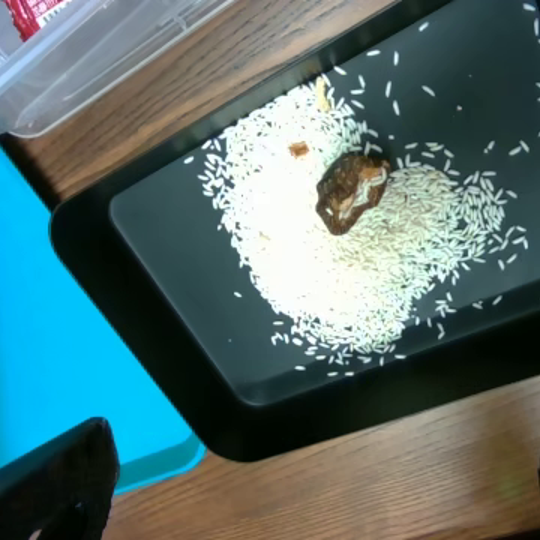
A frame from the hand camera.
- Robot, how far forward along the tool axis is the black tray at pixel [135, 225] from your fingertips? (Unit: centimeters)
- 19.6 cm
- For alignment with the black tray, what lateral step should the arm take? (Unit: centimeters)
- left: 11.2 cm
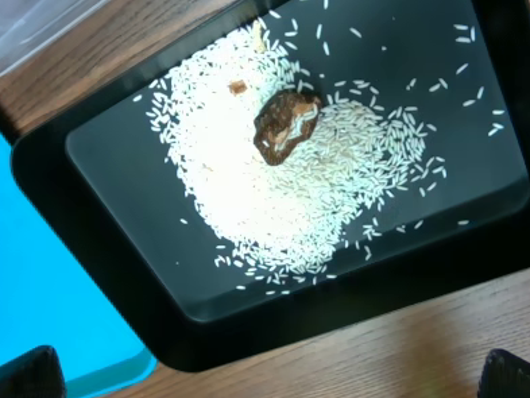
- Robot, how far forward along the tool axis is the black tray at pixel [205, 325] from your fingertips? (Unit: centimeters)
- 19.0 cm
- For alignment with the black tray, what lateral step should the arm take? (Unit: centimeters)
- left: 4.8 cm
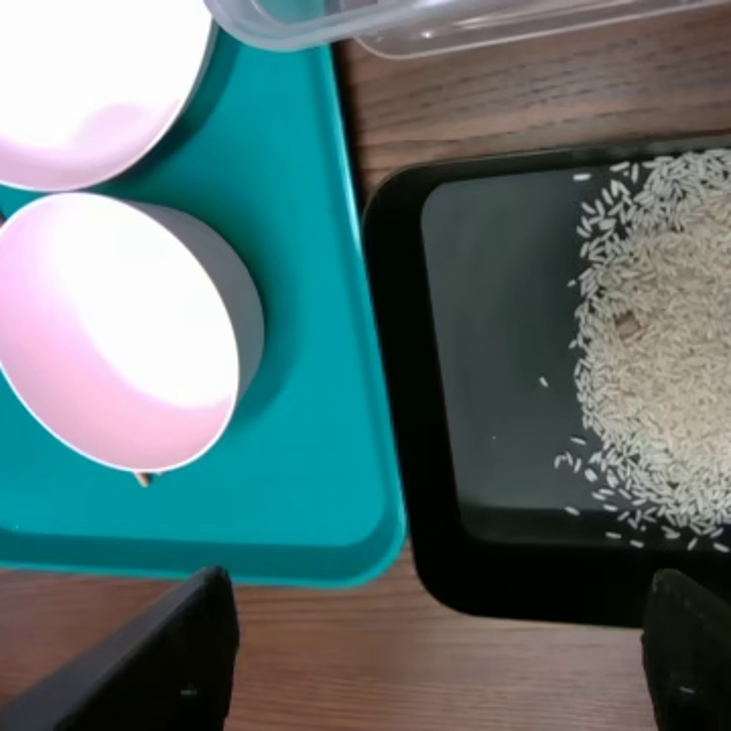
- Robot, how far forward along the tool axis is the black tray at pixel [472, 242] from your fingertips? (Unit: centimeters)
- 18.7 cm
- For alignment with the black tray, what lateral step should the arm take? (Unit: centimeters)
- right: 1.3 cm
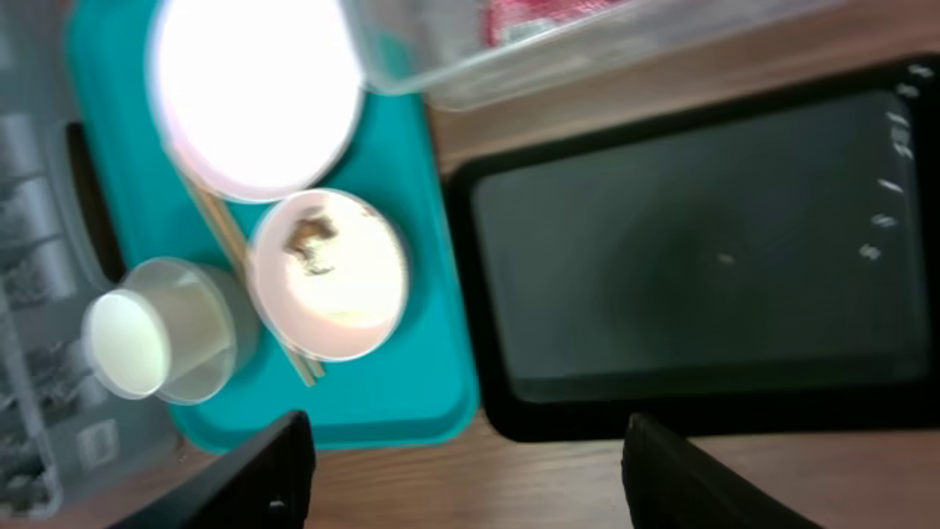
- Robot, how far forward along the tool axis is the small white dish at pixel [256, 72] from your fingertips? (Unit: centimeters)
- 32.0 cm
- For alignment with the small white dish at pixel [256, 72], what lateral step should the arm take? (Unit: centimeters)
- left: 16.4 cm
